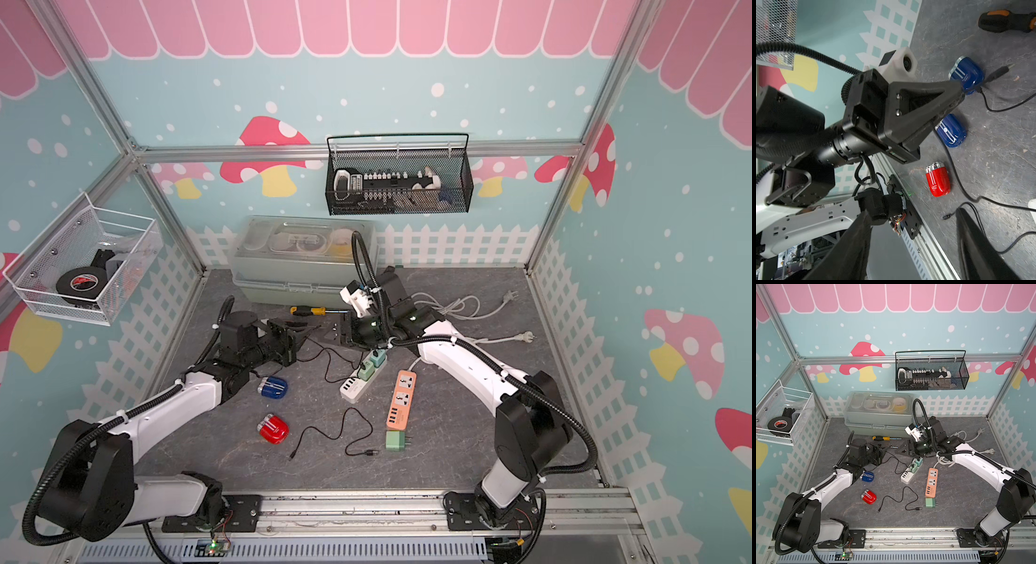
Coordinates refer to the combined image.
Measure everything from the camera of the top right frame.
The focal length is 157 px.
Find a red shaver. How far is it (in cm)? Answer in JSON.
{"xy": [938, 180], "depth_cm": 35.3}
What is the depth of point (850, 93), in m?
0.161
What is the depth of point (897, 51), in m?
0.225
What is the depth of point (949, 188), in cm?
35.4
